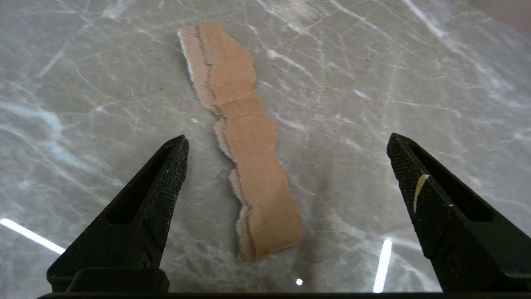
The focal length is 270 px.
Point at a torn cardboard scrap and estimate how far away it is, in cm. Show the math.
Position in the image: (244, 140)
Endpoints: (218, 144), (276, 127)
Span in the image = sqrt((276 - 218)^2 + (144 - 127)^2) = 60 px
Physical span ≈ 3.1 cm
Depth = focal length * physical span / span in the image = 270 * 3.1 / 60 = 13.9 cm
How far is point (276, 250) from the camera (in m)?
0.12
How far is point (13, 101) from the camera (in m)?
0.11
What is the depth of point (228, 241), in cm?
11.5
